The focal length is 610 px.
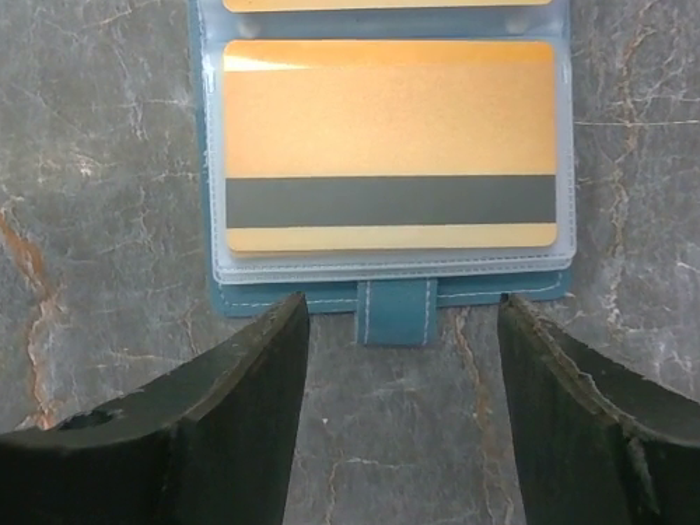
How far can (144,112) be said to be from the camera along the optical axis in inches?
6.72

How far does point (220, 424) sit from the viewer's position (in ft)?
0.268

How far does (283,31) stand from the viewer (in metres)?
0.156

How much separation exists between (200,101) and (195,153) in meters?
0.014

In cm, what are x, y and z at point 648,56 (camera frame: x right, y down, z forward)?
(8.6, -5.9, 16.3)

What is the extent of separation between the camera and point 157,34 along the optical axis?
0.166 meters

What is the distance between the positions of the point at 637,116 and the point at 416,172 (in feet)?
0.230

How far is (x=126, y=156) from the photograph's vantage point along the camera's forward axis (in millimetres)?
173

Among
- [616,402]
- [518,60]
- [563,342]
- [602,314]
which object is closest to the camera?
[616,402]

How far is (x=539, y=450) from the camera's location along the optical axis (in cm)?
10.1

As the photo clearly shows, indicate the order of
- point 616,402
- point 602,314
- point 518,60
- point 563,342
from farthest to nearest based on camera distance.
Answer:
1. point 602,314
2. point 518,60
3. point 563,342
4. point 616,402

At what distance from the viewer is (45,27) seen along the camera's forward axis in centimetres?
16.7

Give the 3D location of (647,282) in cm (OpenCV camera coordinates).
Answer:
(9.0, 0.6, 17.6)

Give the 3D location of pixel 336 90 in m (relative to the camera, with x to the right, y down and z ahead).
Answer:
(-0.003, -0.044, 0.154)

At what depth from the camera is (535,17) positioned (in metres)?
0.155

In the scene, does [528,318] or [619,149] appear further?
[619,149]

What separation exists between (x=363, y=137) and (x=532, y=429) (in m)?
0.083

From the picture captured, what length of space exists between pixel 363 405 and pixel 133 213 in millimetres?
87

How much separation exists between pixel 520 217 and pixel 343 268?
0.048 meters

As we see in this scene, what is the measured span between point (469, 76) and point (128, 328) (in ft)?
0.393

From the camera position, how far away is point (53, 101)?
0.171 m

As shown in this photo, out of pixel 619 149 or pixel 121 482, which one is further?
pixel 619 149

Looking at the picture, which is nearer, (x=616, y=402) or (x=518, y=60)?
(x=616, y=402)
